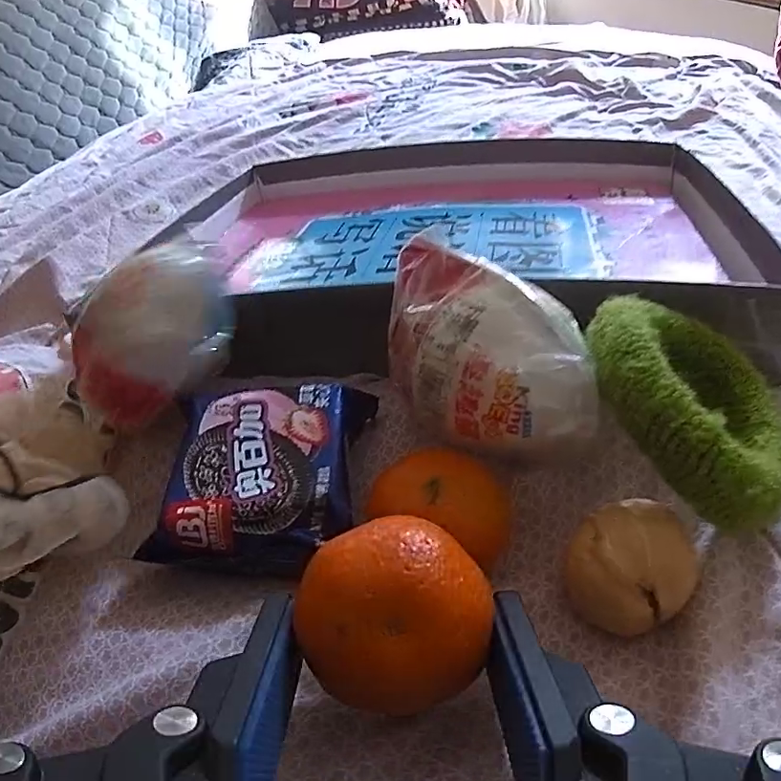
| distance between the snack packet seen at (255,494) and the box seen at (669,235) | 24.5 centimetres |
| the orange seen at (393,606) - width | 3.7 centimetres |
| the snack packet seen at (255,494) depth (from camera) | 15.8 centimetres |
